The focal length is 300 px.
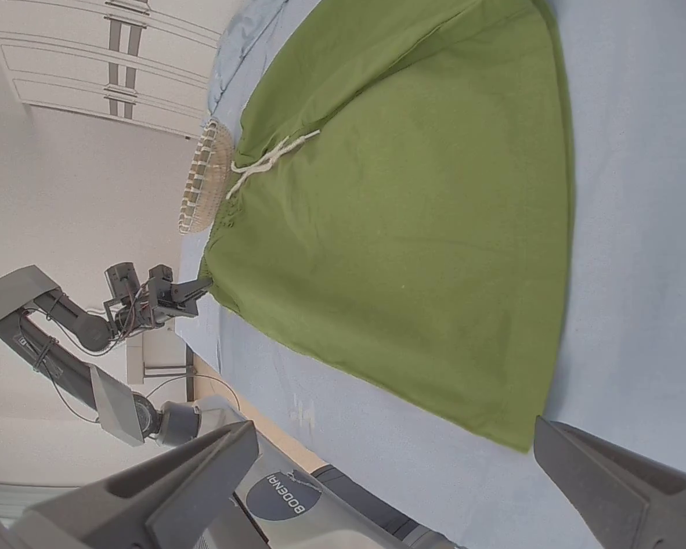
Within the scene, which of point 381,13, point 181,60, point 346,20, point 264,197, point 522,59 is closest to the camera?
point 522,59

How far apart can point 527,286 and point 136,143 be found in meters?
3.107

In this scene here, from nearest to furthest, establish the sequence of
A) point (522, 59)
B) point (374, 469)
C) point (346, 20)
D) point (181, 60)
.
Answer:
point (522, 59), point (374, 469), point (346, 20), point (181, 60)

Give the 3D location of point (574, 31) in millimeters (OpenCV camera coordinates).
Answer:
(123, -138, 107)

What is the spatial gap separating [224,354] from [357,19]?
54.4cm

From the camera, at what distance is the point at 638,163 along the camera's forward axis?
0.088m

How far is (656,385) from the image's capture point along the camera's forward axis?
75 millimetres

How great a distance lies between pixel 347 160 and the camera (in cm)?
24.2

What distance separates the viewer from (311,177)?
27.9cm

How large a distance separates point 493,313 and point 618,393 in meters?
0.070

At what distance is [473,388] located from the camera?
0.137 m

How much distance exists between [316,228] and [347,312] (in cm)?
10.0

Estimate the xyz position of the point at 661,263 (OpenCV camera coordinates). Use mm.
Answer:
(126, -5, 79)

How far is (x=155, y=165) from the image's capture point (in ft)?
8.310

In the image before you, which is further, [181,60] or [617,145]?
[181,60]

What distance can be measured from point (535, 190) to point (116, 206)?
3338mm

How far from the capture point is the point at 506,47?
0.434 feet

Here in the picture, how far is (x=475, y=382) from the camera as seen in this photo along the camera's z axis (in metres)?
0.136

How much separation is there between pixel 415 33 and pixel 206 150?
0.487 meters

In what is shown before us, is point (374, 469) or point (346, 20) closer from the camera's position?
point (374, 469)

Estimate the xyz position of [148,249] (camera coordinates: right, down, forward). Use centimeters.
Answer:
(-205.1, -25.7, 292.1)

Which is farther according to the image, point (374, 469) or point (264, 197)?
point (264, 197)

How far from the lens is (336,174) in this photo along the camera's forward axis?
0.830 ft
